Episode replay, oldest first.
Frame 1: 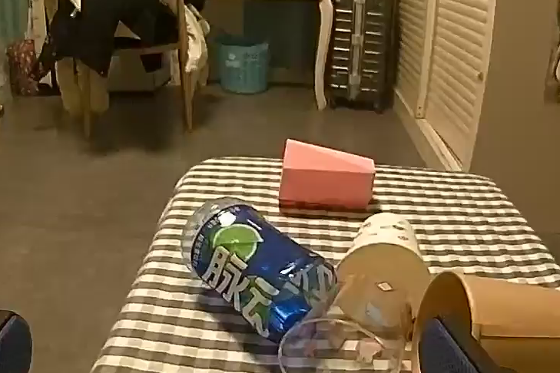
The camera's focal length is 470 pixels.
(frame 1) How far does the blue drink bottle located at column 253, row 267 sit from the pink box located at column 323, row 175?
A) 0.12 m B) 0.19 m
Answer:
B) 0.19 m
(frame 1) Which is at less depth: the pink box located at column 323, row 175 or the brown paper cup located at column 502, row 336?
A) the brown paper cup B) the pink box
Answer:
A) the brown paper cup
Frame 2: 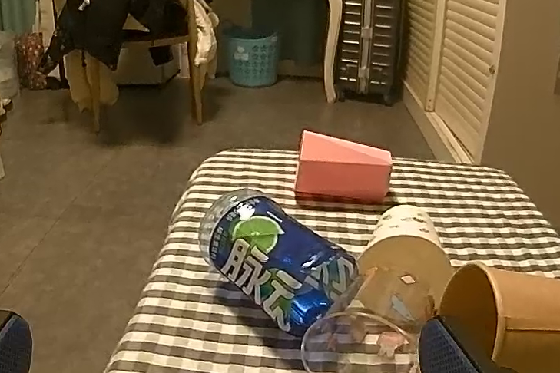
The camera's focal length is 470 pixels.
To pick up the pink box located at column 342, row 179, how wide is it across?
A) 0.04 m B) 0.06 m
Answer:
B) 0.06 m
